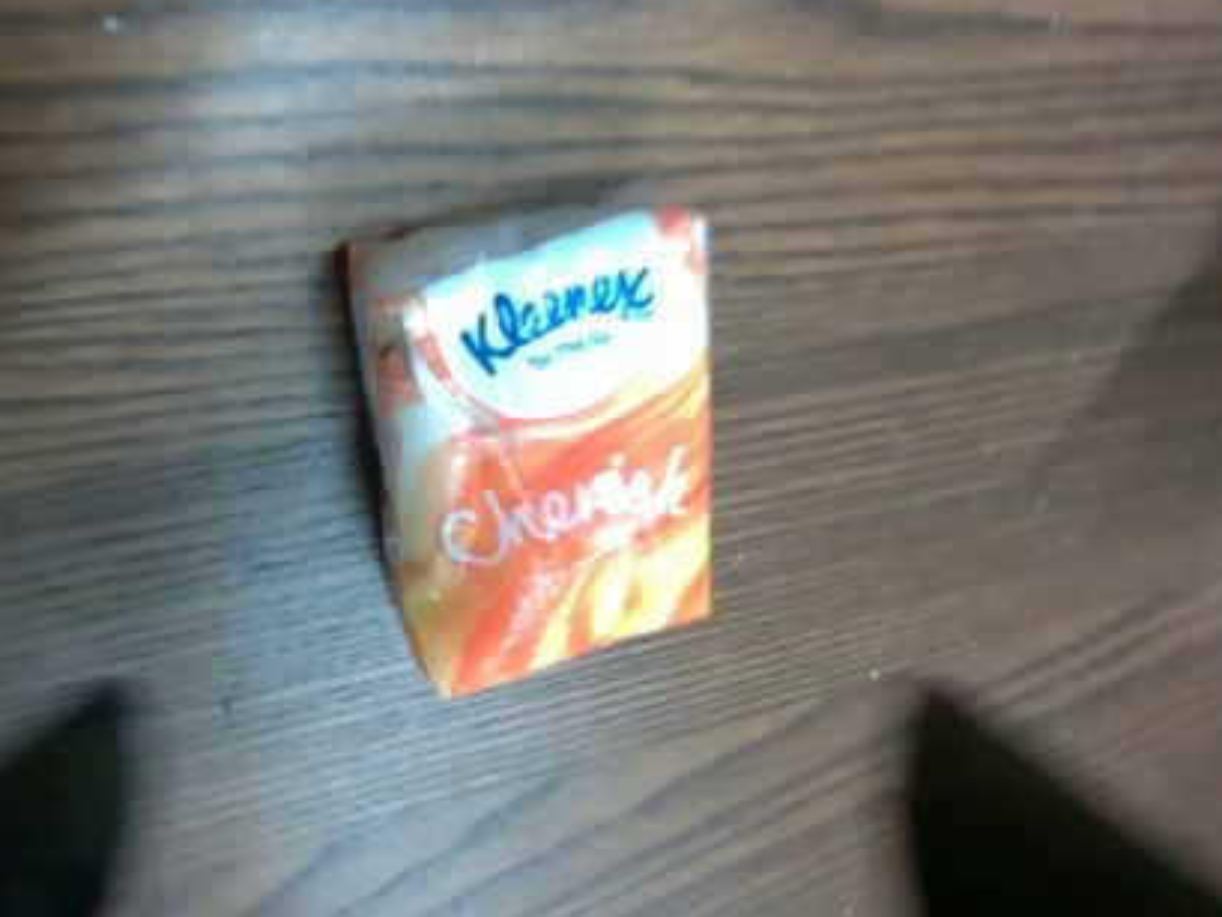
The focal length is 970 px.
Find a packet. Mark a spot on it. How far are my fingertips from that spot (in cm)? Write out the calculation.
Where the fingertips would meet: pixel (492, 728), depth ≈ 9.5 cm
Packet: pixel (536, 312), depth ≈ 13.5 cm
Ahead = object depth - fingertip depth = 13.5 - 9.5 = 4.0 cm
Right of the fingertips ≈ 0.6 cm
Down from the fingertips ≈ -4.4 cm
Distance = √(ahead² + right² + down²) = √(4.0² + 0.6² + (-4.4)²) = 6.0 cm
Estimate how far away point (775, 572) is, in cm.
21.0
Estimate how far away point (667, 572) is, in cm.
16.2
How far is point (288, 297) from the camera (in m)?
0.153
